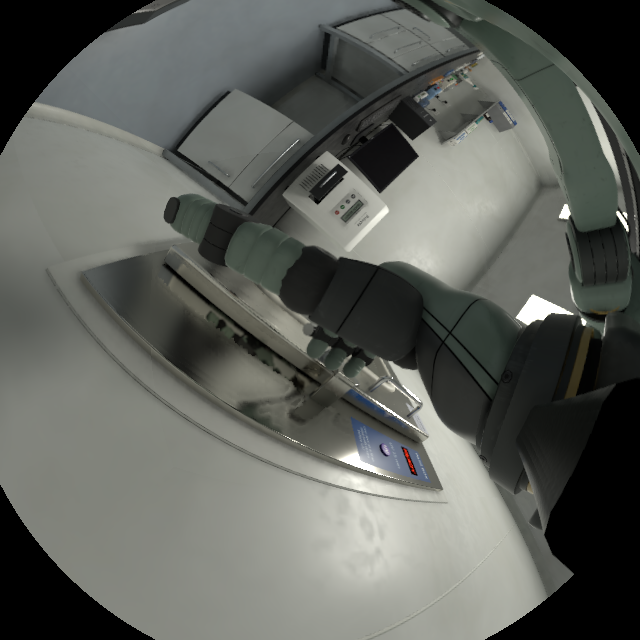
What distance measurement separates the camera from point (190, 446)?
0.111m

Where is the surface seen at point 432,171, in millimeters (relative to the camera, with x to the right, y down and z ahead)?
(1030, -1360, 1470)

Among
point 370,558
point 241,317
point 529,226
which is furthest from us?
point 529,226

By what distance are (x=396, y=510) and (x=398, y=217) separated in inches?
76.06

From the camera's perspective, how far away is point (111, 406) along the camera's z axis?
0.083m

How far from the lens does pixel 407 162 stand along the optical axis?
1294mm

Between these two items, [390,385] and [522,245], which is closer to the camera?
[390,385]

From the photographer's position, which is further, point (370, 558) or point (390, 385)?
point (390, 385)

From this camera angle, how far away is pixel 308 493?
14.4 cm

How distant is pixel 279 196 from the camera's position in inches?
41.58

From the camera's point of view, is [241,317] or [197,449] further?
[241,317]

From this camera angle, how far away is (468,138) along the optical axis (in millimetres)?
1288

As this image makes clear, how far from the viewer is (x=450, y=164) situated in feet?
4.692

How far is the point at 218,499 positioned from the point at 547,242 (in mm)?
2700

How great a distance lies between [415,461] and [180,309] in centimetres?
41.6

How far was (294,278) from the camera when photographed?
2.98 inches

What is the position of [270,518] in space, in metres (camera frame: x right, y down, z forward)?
(-0.035, 0.139, 0.104)

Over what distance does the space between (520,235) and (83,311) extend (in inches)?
117.67

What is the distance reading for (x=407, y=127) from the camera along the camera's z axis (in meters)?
1.157

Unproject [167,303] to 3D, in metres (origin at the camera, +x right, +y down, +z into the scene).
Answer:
(-0.151, -0.016, 0.177)

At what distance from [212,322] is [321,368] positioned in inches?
5.79

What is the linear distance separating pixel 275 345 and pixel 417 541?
1.053 ft

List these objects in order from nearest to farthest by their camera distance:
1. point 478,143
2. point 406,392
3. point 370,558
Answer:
point 370,558, point 406,392, point 478,143
